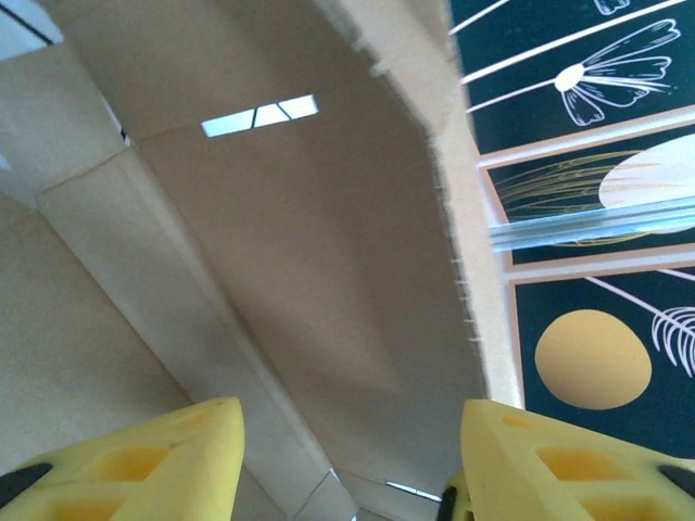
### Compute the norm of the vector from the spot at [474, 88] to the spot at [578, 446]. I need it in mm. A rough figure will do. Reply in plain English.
The spot at [578, 446] lies at a distance from the spot at [474, 88] of about 557 millimeters.

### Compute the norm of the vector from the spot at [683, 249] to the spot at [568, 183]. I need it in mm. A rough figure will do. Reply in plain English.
The spot at [568, 183] lies at a distance from the spot at [683, 249] of about 245 millimeters.

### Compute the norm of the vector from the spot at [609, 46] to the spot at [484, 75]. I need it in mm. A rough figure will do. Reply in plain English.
The spot at [484, 75] lies at a distance from the spot at [609, 46] of about 135 millimeters.

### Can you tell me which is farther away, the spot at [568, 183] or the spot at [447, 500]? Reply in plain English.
Looking at the spot at [568, 183] and the spot at [447, 500], the one further back is the spot at [568, 183].

